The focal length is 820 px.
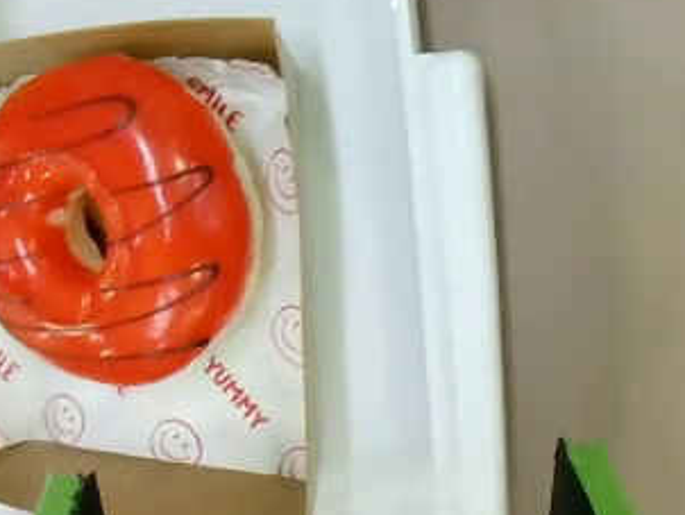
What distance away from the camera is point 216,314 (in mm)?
213

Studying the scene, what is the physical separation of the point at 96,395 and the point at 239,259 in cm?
8.9

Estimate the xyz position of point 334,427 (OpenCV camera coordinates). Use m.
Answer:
(-0.002, 0.050, 0.236)

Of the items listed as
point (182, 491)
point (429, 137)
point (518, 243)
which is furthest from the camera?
point (182, 491)

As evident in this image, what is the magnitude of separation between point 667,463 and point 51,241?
0.598 ft

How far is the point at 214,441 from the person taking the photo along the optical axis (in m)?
0.25

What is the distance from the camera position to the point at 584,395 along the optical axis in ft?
0.71

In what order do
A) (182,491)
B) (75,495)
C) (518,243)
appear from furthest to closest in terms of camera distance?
(182,491), (518,243), (75,495)

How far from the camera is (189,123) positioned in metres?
0.20

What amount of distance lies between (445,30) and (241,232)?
7.6 cm

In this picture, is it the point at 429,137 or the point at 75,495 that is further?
the point at 429,137

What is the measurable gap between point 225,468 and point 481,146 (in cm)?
13.0

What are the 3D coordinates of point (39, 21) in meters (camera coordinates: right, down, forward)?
(-0.098, -0.077, 0.247)

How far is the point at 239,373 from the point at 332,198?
0.06m

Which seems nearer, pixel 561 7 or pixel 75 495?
pixel 75 495

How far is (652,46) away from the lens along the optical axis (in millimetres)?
195

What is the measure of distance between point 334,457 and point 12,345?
116mm

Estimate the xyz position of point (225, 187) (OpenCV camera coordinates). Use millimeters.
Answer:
(-29, -18, 206)

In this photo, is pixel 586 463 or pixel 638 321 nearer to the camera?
pixel 586 463

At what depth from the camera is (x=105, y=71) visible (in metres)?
0.20

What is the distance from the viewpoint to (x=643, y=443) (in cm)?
21.3

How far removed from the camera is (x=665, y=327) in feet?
0.68

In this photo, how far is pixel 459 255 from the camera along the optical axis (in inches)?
7.67
